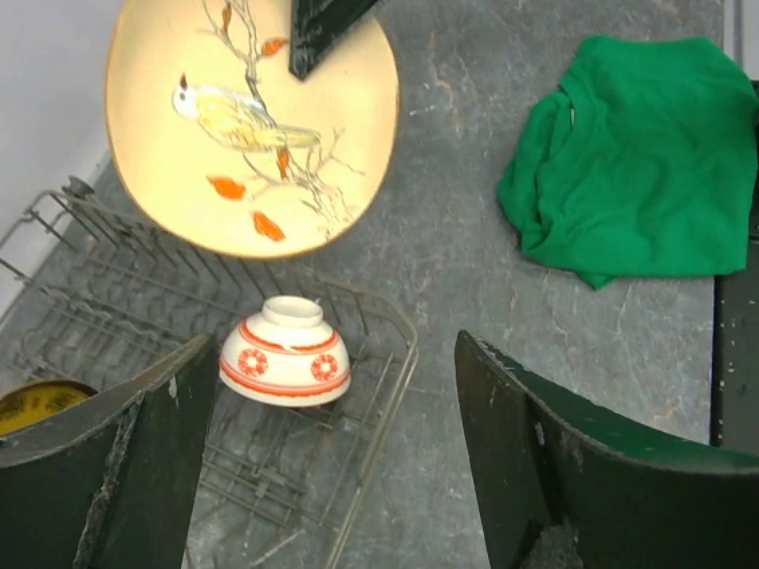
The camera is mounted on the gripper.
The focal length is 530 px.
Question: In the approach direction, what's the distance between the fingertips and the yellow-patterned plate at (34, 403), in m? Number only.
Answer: 0.115

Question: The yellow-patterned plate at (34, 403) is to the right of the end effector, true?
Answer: no

